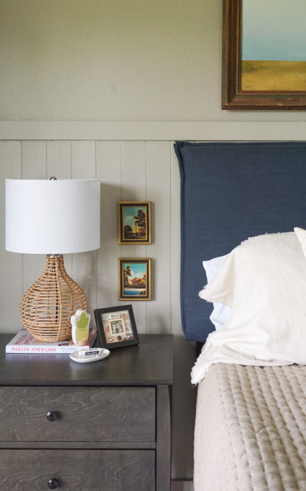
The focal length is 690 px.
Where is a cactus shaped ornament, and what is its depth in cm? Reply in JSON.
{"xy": [80, 327], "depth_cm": 239.1}
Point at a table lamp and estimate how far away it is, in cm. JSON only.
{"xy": [51, 237], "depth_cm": 228.9}
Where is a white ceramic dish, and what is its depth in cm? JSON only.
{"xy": [89, 356], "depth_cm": 232.4}
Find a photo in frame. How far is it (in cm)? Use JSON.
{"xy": [116, 326], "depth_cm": 246.5}
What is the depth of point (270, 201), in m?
2.526
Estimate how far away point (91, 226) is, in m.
2.377
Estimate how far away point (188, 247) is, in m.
2.584
